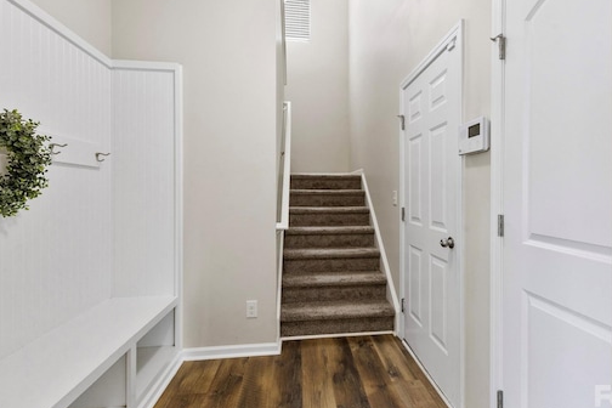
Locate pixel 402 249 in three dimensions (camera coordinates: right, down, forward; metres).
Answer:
(0.74, 0.34, 2.53)

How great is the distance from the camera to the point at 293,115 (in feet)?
16.4

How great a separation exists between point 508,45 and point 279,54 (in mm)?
1919

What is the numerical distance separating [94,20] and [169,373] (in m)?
2.21

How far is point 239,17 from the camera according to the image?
2366 millimetres

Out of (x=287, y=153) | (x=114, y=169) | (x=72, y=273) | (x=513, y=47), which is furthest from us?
(x=287, y=153)

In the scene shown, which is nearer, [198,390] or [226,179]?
[198,390]

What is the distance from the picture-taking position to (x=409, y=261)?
2408mm

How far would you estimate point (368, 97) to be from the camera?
369 centimetres

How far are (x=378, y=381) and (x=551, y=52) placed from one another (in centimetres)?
187

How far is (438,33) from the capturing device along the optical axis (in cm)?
185

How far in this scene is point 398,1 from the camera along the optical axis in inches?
102

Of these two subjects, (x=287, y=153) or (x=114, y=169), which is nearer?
(x=114, y=169)

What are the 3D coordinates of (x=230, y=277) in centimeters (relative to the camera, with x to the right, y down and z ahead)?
(-52, 51, 243)

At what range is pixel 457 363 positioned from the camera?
1.67 meters

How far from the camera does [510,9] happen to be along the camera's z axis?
1.23 meters

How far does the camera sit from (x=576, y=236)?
96 centimetres

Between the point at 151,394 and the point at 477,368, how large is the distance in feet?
5.55

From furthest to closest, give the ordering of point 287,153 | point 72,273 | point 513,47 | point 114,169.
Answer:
point 287,153, point 114,169, point 72,273, point 513,47

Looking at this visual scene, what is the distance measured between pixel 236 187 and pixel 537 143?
1.84 m

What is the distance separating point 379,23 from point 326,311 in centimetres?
272

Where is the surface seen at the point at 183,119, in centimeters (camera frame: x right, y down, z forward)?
(-83, -58, 238)

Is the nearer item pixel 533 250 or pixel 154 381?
pixel 533 250
